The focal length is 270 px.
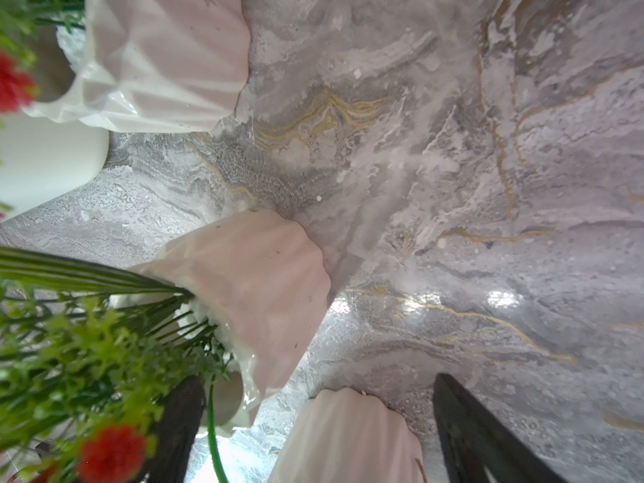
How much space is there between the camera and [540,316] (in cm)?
13.9

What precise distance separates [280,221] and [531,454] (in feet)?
0.442

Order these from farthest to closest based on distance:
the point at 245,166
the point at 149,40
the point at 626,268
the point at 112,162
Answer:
the point at 112,162, the point at 245,166, the point at 626,268, the point at 149,40

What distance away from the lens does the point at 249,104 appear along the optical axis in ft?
0.519

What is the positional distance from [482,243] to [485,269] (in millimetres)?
13

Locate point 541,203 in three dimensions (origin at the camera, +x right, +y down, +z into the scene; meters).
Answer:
(0.099, -0.016, 0.125)

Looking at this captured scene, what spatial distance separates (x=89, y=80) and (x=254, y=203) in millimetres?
97

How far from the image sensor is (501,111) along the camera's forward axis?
0.394ft

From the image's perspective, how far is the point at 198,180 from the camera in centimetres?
18.7

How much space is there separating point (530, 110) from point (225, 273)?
0.471 feet

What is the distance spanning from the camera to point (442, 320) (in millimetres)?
157

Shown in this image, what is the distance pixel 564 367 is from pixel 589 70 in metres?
0.128

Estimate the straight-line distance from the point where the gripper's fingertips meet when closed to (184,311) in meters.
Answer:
0.073

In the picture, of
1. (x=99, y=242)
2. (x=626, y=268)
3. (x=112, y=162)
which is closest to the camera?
(x=626, y=268)

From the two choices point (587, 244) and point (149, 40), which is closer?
point (149, 40)

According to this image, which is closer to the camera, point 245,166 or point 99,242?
point 245,166

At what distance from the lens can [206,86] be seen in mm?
130

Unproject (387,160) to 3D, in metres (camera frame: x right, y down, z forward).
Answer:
(0.034, -0.039, 0.142)

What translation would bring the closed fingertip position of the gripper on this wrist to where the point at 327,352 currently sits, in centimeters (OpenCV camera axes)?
(0.6, 2.3, 9.6)

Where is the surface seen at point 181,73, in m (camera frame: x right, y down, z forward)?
(-0.061, -0.068, 0.115)

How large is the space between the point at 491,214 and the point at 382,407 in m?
0.132

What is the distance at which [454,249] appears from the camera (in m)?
0.143

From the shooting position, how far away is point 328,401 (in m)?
0.186

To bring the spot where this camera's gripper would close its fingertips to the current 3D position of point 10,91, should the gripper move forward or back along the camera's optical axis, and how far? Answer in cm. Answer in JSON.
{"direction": "back", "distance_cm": 5.3}

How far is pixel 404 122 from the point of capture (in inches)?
5.28

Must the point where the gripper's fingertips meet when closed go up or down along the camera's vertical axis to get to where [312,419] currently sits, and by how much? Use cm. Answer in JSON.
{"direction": "down", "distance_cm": 5.9}

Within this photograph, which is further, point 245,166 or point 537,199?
point 245,166
